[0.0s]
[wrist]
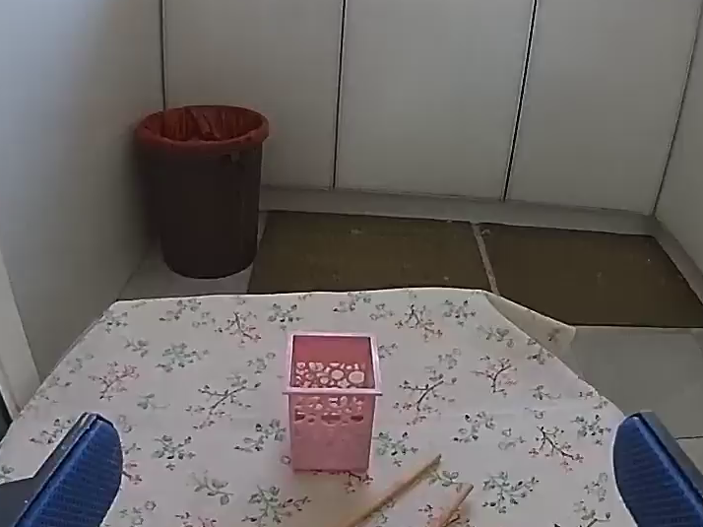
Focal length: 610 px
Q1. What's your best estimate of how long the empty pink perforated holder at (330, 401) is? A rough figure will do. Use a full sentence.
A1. In the real world, the longest dimension of the empty pink perforated holder at (330, 401) is about 5 inches.

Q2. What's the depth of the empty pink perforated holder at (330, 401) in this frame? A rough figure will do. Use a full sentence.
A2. The empty pink perforated holder at (330, 401) has a depth from the camera of 18 inches.

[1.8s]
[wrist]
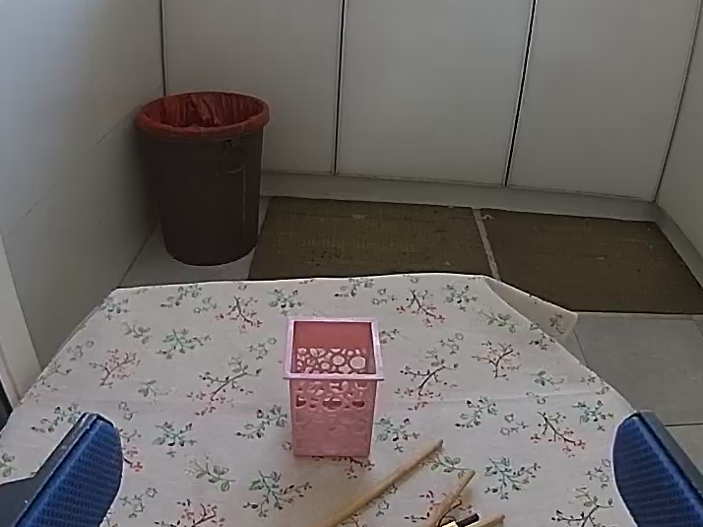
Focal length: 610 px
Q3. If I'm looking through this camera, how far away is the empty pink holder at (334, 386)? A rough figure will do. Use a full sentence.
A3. The empty pink holder at (334, 386) is at a depth of 18 inches.

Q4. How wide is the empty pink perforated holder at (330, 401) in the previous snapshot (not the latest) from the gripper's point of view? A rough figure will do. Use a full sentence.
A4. The real-world width of the empty pink perforated holder at (330, 401) in the previous snapshot (not the latest) is close to 3 inches.

